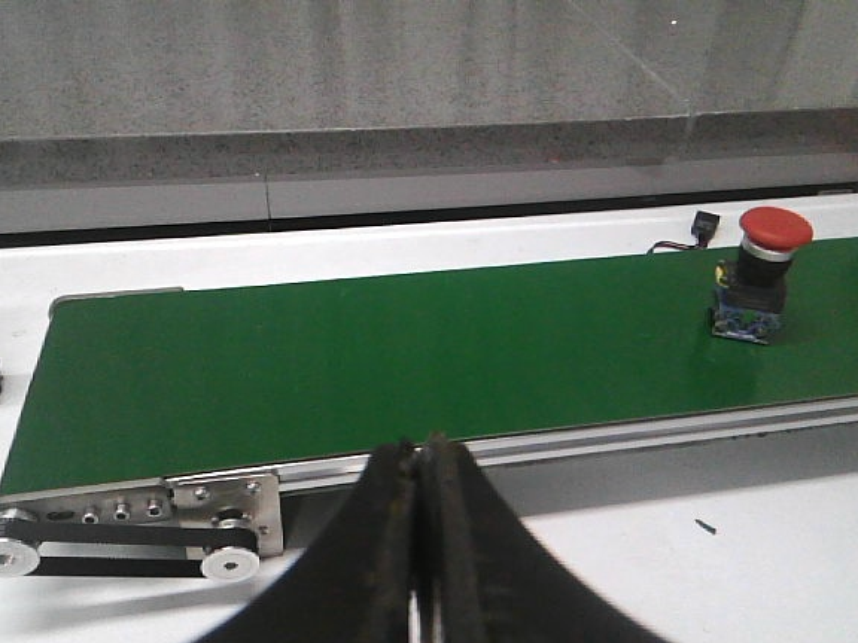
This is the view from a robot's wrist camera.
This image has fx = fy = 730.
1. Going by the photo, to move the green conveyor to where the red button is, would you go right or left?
right
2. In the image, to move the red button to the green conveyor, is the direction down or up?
down
